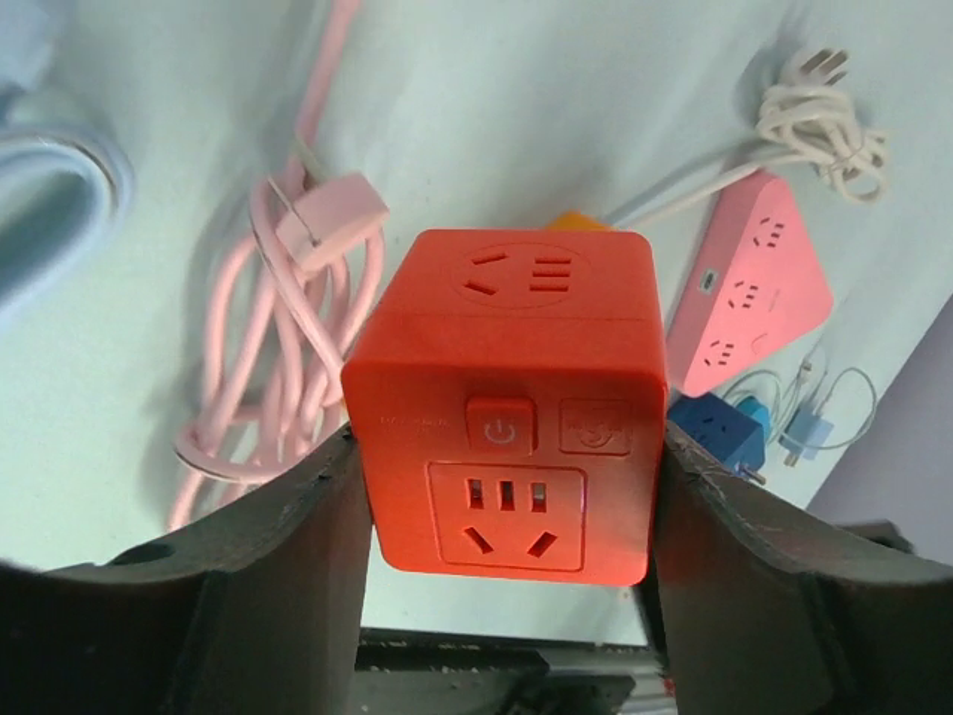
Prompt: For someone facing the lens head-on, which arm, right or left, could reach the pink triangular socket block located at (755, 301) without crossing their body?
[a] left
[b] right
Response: a

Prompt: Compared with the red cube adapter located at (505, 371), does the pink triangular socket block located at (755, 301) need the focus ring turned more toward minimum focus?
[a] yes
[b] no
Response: b

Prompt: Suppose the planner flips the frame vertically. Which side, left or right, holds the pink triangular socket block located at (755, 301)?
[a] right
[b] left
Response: a

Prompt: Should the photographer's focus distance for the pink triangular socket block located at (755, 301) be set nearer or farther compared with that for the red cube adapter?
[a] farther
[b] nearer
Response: a

